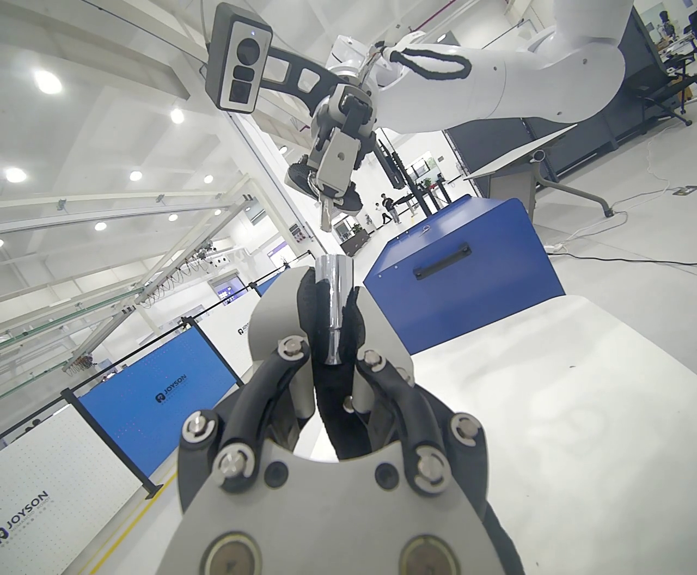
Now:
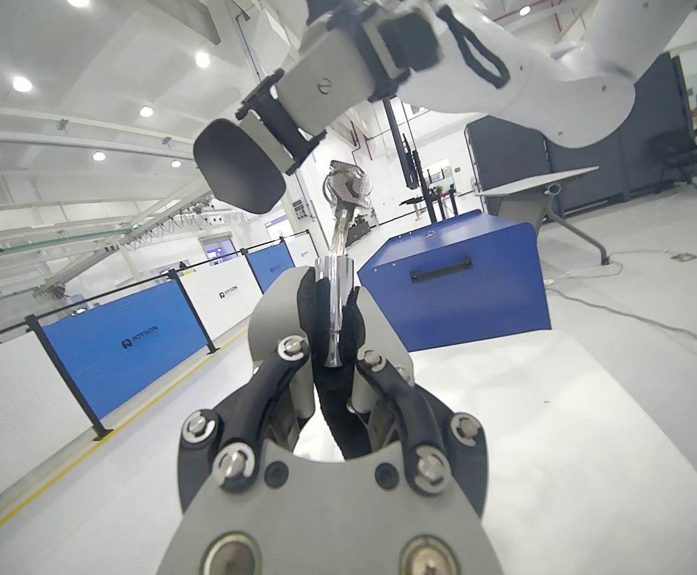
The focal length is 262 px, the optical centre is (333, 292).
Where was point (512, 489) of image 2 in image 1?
[556, 459]
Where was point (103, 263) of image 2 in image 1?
[123, 326]
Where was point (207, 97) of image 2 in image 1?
[189, 149]
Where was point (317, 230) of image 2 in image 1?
[317, 247]
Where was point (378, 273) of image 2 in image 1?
[383, 278]
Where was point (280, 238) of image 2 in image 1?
[284, 265]
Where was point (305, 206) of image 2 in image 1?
[301, 229]
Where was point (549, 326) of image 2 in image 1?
[562, 292]
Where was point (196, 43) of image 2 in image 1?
[168, 103]
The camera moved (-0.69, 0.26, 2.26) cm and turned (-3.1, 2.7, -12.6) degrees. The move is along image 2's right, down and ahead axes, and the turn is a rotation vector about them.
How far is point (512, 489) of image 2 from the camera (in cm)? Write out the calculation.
Same point in image 1: (556, 459)
Lens distortion: too large to triangulate
Depth by eye ≈ 27.5 cm
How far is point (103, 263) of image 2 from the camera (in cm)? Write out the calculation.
Same point in image 1: (123, 326)
Lens distortion: too large to triangulate
Depth by eye ≈ 518.1 cm
